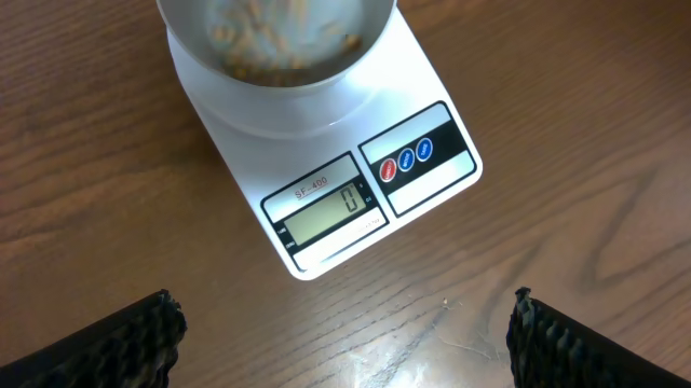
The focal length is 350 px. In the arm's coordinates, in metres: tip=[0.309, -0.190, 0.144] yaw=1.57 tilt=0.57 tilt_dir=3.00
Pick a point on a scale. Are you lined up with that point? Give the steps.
Scale: at (323, 140)
Going straight down, the gripper lands at: (327, 268)
Gap right in the image ≈ -0.004 m
Gap up in the image ≈ 0.083 m
Image right, in the arm's axes = (cos(yaw), sin(yaw)) = (cos(1.57), sin(1.57)) = (0.001, 1.000)
Image up, in the arm's axes = (-sin(yaw), cos(yaw)) = (-1.000, 0.001)
Move = gap right * image right + gap up * image up = -0.004 * (0.001, 1.000) + 0.083 * (-1.000, 0.001) = (-0.083, -0.004) m
New position = tip + move = (0.309, -0.190) + (-0.083, -0.004) = (0.226, -0.194) m
Distance to move = sqrt((-0.083)^2 + (-0.004)^2) = 0.083 m
Lined up (within 0.02 m)? 0.083 >= 0.02, so no
